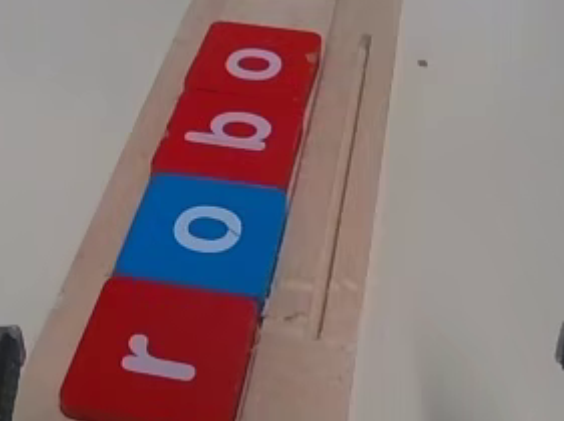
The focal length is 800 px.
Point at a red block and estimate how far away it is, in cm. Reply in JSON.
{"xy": [159, 365], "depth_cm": 15.1}
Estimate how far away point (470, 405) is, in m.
0.158
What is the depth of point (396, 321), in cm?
17.1
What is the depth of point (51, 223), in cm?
18.3
